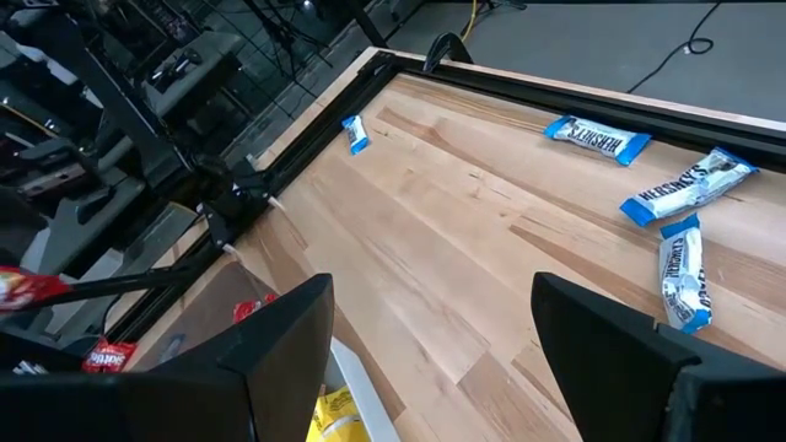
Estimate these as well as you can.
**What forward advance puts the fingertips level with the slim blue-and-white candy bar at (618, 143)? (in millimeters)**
265 millimeters.

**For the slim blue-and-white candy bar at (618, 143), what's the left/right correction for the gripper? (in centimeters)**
18.6 centimeters to the right.

